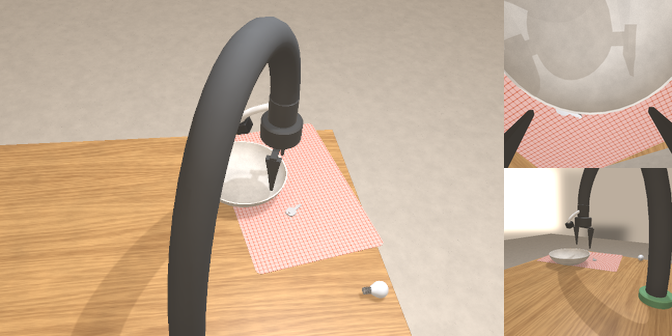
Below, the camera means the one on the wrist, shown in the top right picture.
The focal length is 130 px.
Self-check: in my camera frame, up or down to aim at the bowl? Direction: up.
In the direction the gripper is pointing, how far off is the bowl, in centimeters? 6.7 centimetres forward.
